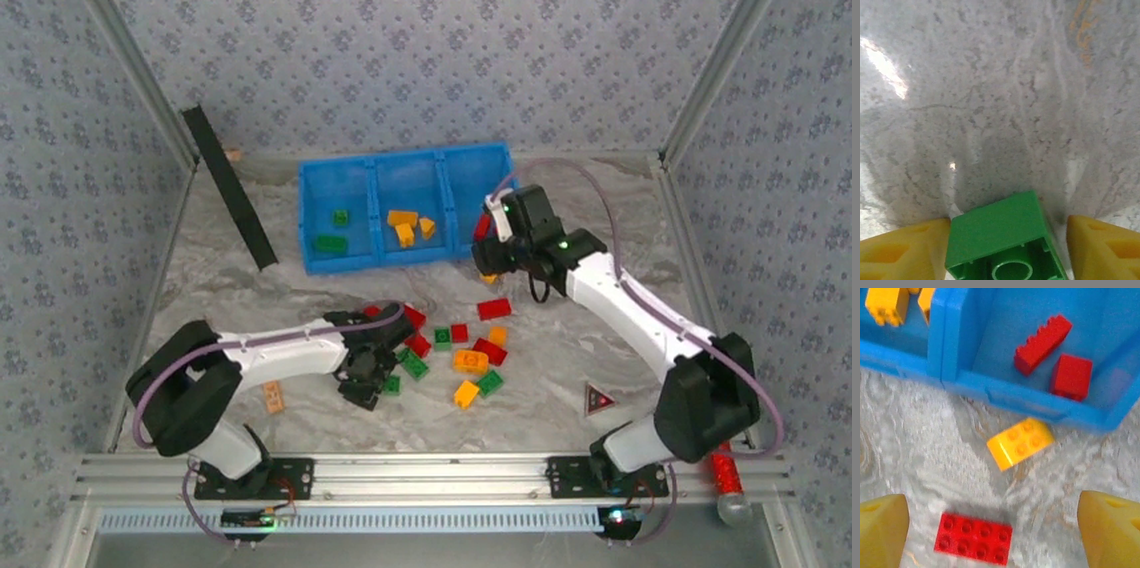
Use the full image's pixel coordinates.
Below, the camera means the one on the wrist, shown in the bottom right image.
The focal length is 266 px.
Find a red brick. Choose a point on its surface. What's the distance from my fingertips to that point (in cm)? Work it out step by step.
Where the fingertips would meet: at (993, 505), depth: about 9.3 cm
Red brick: at (973, 538), depth: about 22.7 cm
Forward = object depth - fingertip depth = 22.7 - 9.3 = 13.4 cm
Right of the fingertips: about -1.6 cm
Down from the fingertips: about 7.9 cm
Distance = sqrt(forward^2 + right^2 + down^2) = sqrt(13.4^2 + (-1.6)^2 + 7.9^2) = 15.6 cm
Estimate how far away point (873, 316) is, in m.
0.277
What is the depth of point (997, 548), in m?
0.226
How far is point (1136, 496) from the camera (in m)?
0.259
